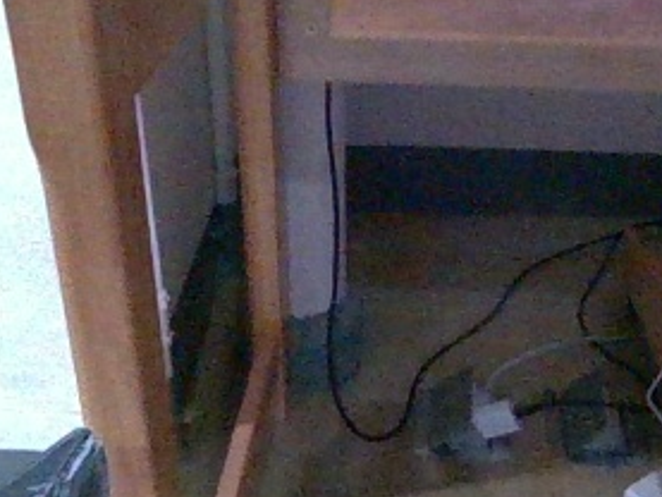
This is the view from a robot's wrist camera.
Operator: Please verify whether the lens is less than 1000 mm from the surface at (144, 287).
Robot: Yes.
Operator: What's the depth of the surface at (565, 27) in this frame? Answer in a sentence.
Robot: The surface at (565, 27) lies at roughly 365 mm from the camera.
Operator: How far is the surface at (254, 309) from where the picture was taken? Answer in a sentence.
Robot: The z-distance from the camera to the surface at (254, 309) is 1046 mm.
